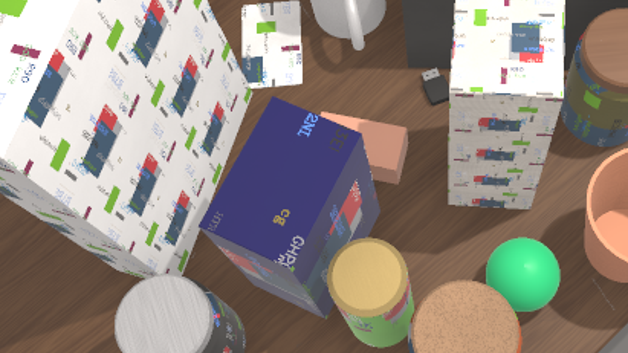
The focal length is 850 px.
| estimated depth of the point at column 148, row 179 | 0.602 m |
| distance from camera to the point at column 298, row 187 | 0.542 m |
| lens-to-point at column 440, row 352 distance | 0.539 m |
